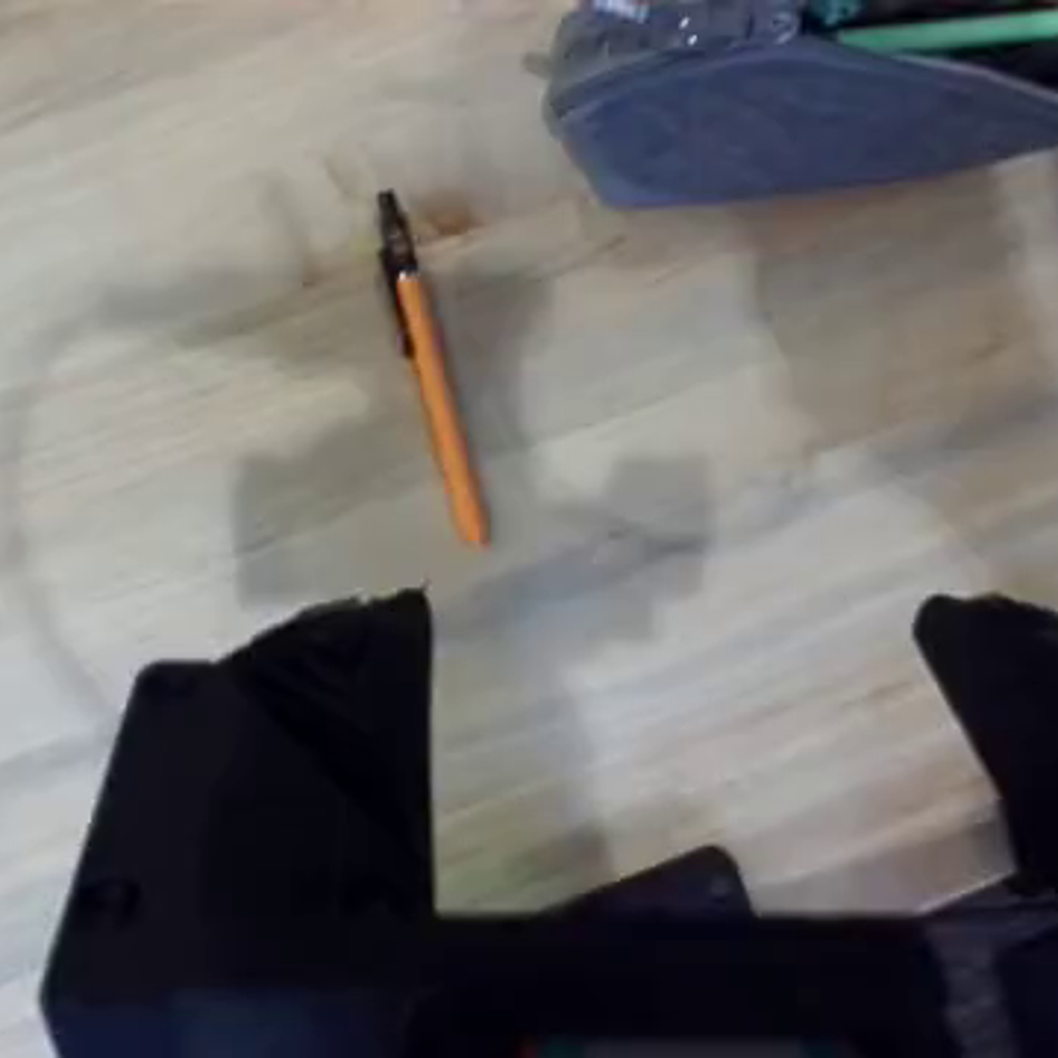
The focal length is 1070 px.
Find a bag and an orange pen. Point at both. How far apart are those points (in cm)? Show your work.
Bag: at (841, 107), depth ≈ 36.6 cm
Orange pen: at (436, 371), depth ≈ 42.8 cm
Gap across the image ≈ 16.0 cm
Depth gap = 42.8 − 36.6 = 6.2 cm
Straight-line distance = √(gap across the image² + depth gap²) = √(16.0² + 6.2²) = 17.2 cm
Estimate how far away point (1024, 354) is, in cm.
46.4
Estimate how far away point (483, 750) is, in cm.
46.1
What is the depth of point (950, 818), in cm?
49.2
